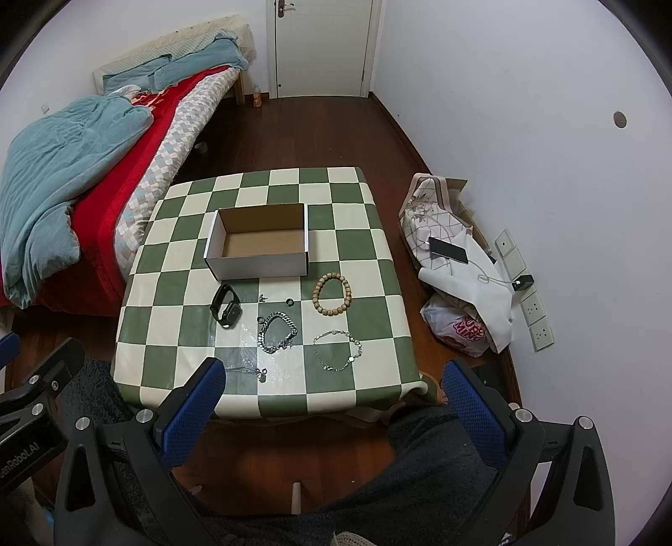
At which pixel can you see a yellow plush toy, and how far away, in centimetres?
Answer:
not in this picture
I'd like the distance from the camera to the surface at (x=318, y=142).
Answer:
149.0 cm
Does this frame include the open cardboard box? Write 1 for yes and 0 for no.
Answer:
1
